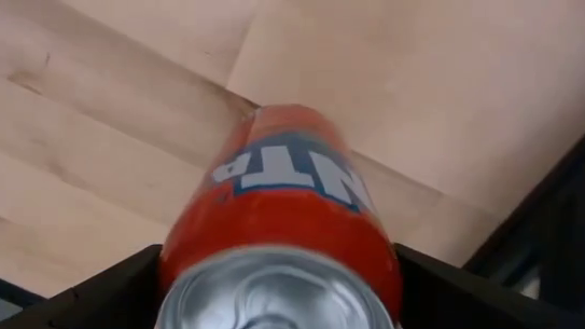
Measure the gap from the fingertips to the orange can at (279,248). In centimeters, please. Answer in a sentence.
From the end effector fingertips to the orange can at (279,248) it is 3.4 centimeters.
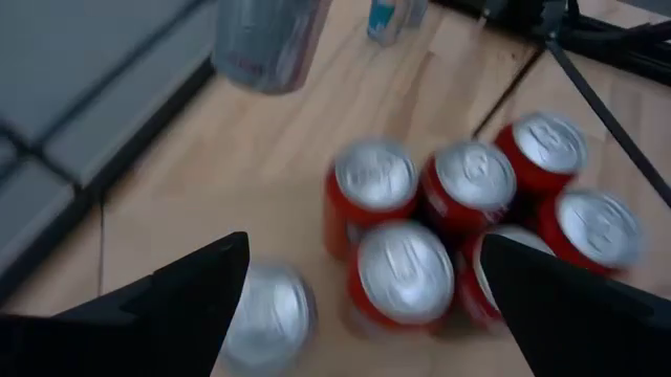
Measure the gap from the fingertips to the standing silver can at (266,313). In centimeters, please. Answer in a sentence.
From the end effector fingertips to the standing silver can at (266,313) it is 9.4 centimeters.
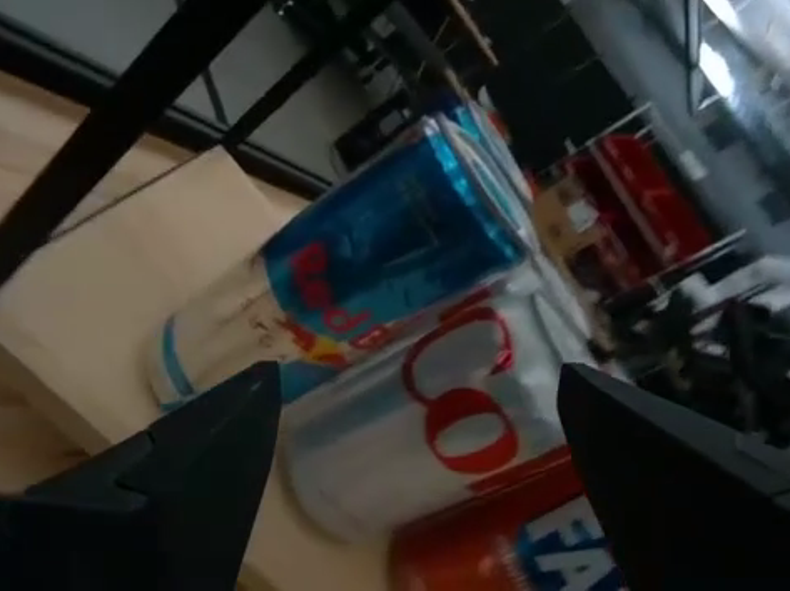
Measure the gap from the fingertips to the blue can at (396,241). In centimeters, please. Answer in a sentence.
From the end effector fingertips to the blue can at (396,241) it is 5.4 centimeters.
